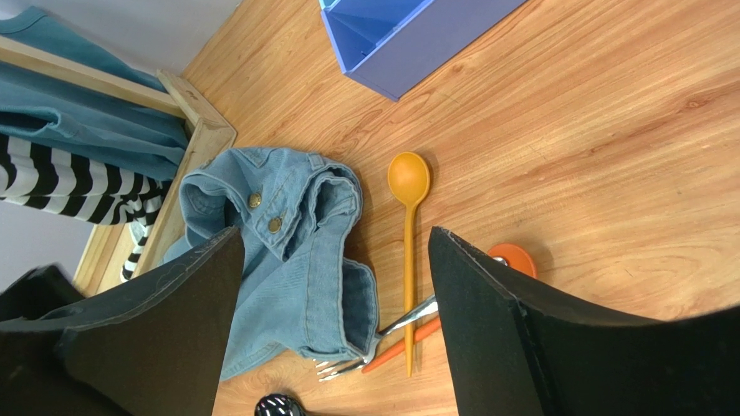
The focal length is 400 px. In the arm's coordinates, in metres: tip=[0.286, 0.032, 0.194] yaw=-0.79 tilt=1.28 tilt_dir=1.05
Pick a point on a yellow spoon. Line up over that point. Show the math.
Yellow spoon: pixel (408, 171)
Going straight down, the gripper lands at: (513, 271)
Offset right in the picture ≈ -0.070 m
Offset up in the picture ≈ 0.087 m
Picture right, in the arm's axes = (cos(yaw), sin(yaw)) = (cos(-0.79), sin(-0.79)) = (0.704, -0.710)
Picture up, in the arm's axes = (-sin(yaw), cos(yaw)) = (0.710, 0.704)
Move = offset right × picture right + offset up × picture up = -0.070 × (0.704, -0.710) + 0.087 × (0.710, 0.704) = (0.012, 0.111) m
New position = tip + move = (0.286, 0.032) + (0.012, 0.111) = (0.298, 0.143) m
Distance to move = √(0.012² + 0.111²) = 0.112 m
Lined up before moving (within 0.02 m)? 0.112 ≥ 0.02, so no
